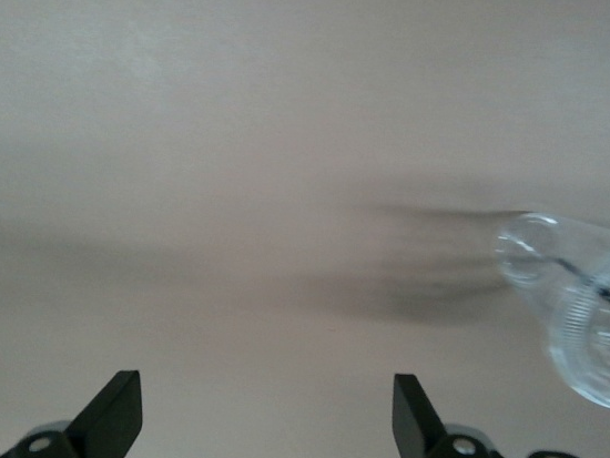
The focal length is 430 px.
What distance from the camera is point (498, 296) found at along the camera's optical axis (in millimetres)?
369

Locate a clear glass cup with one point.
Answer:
(597, 327)

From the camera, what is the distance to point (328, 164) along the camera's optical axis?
13.61 inches

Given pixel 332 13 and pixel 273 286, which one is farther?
pixel 273 286

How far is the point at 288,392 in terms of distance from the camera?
1.330 feet

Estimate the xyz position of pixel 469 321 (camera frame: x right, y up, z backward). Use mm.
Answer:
(144, -81, -377)

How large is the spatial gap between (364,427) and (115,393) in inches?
13.22

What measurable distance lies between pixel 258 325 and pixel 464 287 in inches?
7.19

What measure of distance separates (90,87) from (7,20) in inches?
3.08

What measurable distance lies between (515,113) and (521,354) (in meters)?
0.210

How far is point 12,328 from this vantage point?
1.319ft

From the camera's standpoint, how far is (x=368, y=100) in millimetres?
331

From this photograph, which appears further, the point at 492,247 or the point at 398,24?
the point at 492,247

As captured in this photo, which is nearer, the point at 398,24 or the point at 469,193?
the point at 398,24

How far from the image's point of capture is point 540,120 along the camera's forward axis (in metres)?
0.329

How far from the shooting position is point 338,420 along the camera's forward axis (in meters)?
0.412

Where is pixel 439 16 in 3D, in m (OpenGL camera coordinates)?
(0.099, 0.156, -0.313)

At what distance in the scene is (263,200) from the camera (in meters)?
0.356
